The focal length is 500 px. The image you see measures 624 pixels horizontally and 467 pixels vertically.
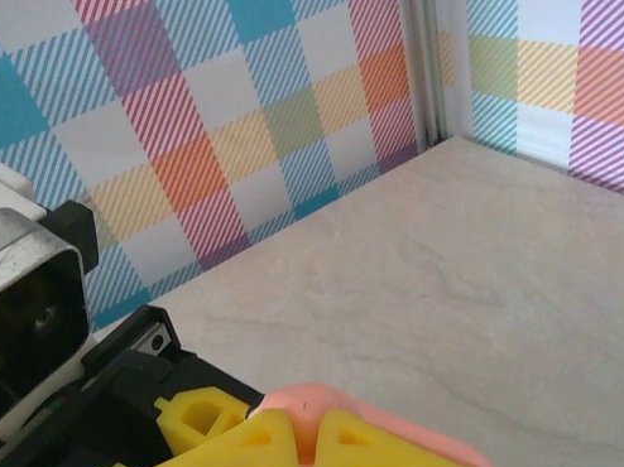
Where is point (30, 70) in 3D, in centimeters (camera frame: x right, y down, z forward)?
(-31.4, -18.3, 55.0)

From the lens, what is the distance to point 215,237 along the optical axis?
2.487 ft

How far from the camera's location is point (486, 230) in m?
0.629

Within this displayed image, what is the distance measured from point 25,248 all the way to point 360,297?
19.53 inches

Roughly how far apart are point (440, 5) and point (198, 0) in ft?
1.197

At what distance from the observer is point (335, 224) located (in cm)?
72.1

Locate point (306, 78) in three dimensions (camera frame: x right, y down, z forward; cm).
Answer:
(-0.9, -22.5, 73.5)

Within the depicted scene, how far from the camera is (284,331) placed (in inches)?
22.41

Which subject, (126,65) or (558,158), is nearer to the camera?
(126,65)

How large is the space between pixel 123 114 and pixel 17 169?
141 millimetres

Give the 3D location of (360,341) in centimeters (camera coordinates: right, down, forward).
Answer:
(5.2, 11.6, 53.1)

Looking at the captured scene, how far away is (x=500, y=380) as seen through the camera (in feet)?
1.484

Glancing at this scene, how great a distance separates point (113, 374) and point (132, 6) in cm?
54.6

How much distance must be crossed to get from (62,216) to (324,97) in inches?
26.29

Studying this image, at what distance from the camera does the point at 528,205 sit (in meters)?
0.648

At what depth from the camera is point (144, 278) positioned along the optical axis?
0.723 metres

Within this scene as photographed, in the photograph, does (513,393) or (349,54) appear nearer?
(513,393)

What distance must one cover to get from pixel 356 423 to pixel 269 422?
0.015 meters

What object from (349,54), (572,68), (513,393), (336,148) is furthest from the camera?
(336,148)

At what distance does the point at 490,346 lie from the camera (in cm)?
48.5

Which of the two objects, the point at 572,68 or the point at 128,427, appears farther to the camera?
the point at 572,68

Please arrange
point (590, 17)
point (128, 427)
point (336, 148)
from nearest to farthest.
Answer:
point (128, 427), point (590, 17), point (336, 148)

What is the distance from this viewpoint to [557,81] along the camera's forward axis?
2.125 ft
